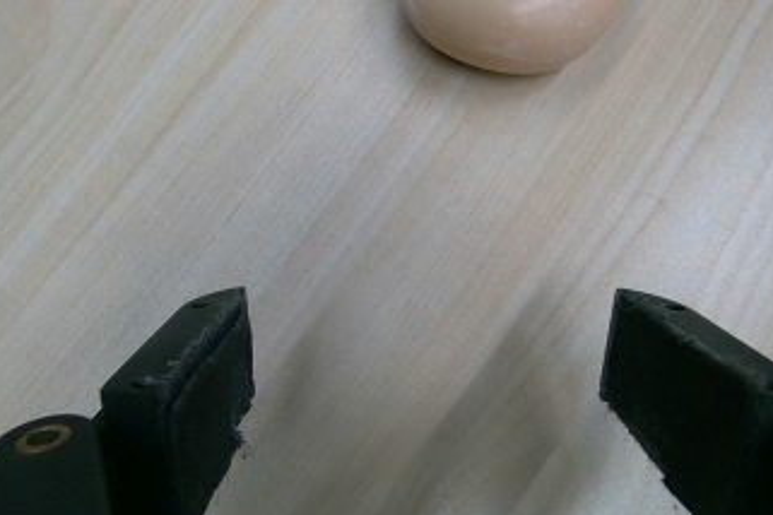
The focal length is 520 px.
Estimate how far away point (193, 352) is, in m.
0.073
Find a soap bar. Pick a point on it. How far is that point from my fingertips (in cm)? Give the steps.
Where the fingertips would meet: pixel (427, 323), depth ≈ 11.4 cm
Soap bar: pixel (511, 37), depth ≈ 11.6 cm
Ahead = object depth − fingertip depth = 11.6 − 11.4 = 0.2 cm
Right of the fingertips ≈ 1.9 cm
Down from the fingertips ≈ -6.4 cm
Straight-line distance = √(ahead² + right² + down²) = √(0.2² + 1.9² + (-6.4)²) = 6.7 cm
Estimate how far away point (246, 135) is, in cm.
13.2
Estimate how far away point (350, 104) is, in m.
0.133
